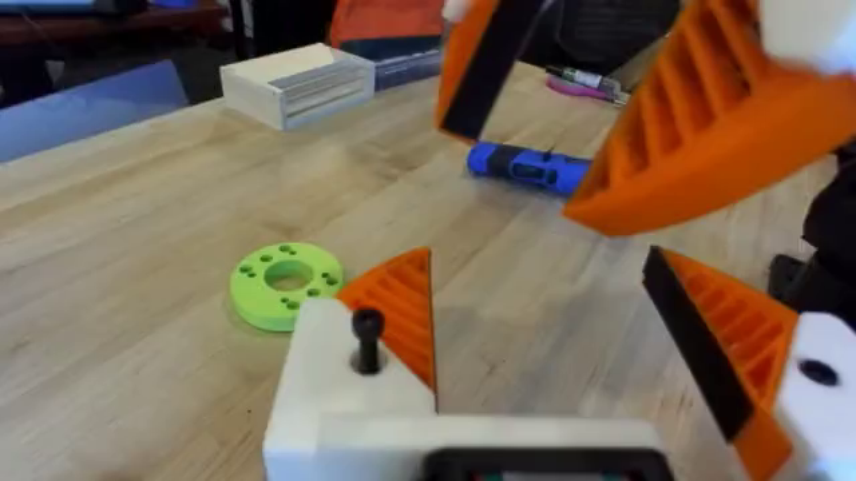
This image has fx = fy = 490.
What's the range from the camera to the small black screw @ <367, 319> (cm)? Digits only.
13.6
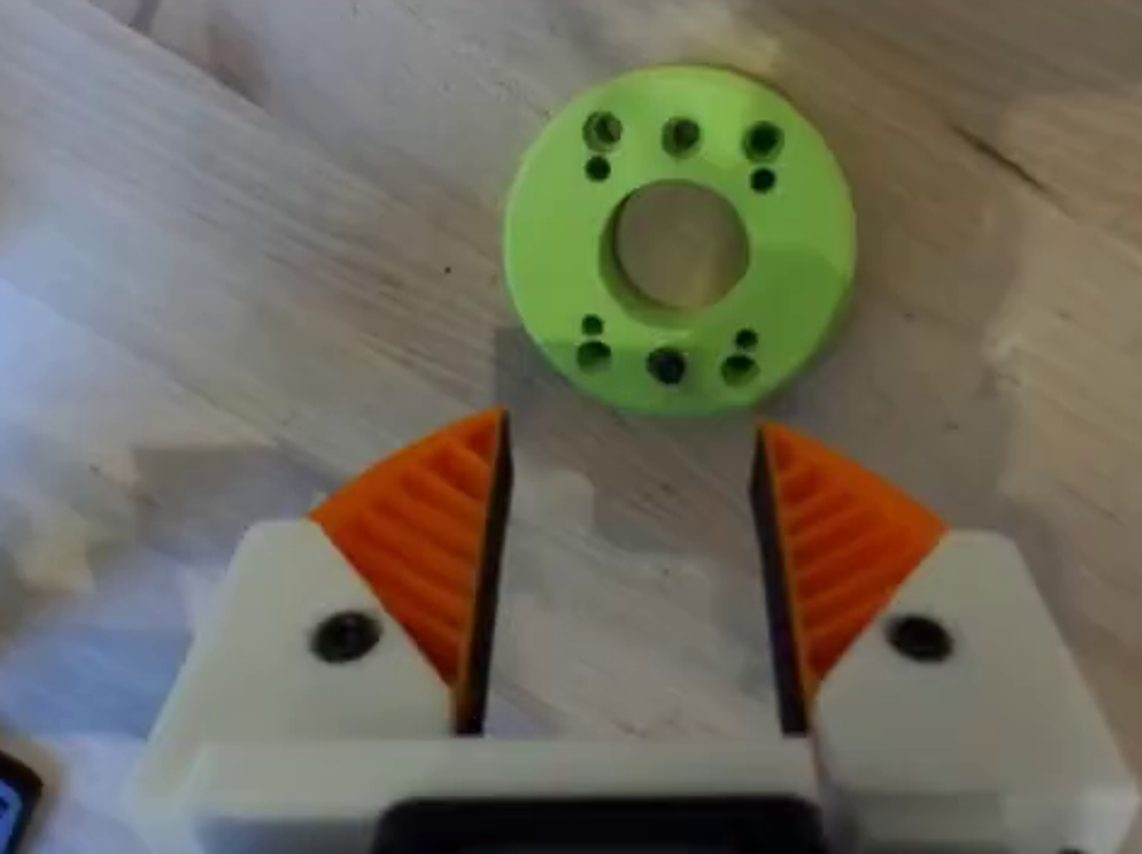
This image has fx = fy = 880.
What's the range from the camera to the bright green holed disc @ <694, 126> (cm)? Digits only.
21.2
